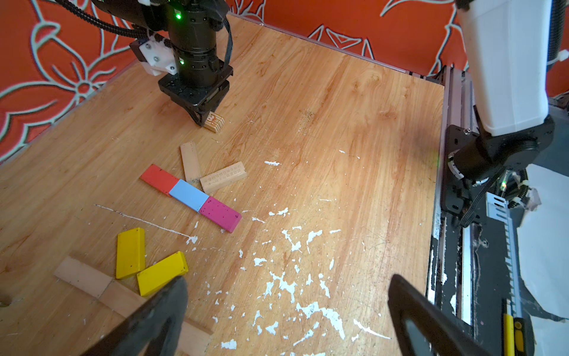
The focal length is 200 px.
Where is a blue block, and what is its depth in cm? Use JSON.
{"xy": [188, 194], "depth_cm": 32.3}
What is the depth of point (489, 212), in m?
0.35
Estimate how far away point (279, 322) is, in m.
0.27
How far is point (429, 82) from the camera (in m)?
0.51
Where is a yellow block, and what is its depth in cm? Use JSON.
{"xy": [155, 277], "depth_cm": 27.0}
